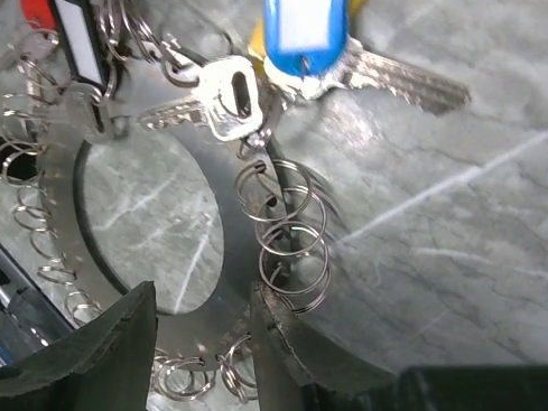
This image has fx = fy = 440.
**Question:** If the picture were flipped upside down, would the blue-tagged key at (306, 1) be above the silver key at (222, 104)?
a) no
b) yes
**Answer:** a

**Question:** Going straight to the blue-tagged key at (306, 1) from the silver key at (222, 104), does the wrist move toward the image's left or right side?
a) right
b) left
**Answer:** a

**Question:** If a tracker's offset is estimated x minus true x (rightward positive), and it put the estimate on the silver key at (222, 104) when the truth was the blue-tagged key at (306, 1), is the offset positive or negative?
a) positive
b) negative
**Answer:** b

